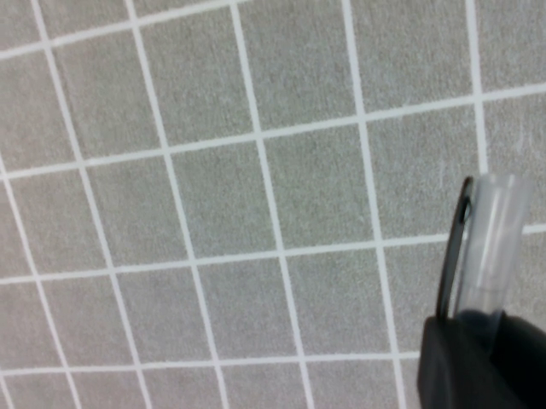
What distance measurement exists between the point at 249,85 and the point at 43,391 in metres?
0.183

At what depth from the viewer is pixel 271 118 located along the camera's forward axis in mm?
194

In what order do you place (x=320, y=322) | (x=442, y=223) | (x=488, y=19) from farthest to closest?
1. (x=320, y=322)
2. (x=442, y=223)
3. (x=488, y=19)

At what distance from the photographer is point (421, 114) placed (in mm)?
182

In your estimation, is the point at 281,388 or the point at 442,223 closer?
the point at 442,223

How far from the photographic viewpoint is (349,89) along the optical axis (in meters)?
0.185

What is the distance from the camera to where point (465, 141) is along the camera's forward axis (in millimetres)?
182

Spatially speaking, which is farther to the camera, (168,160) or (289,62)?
(168,160)

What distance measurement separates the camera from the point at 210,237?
0.214 m

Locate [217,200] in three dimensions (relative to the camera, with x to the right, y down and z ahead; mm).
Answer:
(-22, -6, 208)

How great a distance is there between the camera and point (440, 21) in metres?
0.173

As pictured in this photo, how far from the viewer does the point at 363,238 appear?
7.86 inches

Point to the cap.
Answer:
(495,247)

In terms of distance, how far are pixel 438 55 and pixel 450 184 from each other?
4.5 cm

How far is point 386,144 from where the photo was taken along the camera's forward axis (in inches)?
7.38

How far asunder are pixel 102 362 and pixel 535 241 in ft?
0.631

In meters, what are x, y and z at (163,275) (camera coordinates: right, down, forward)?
(-0.047, 0.026, 0.224)

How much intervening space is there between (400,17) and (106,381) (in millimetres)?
203
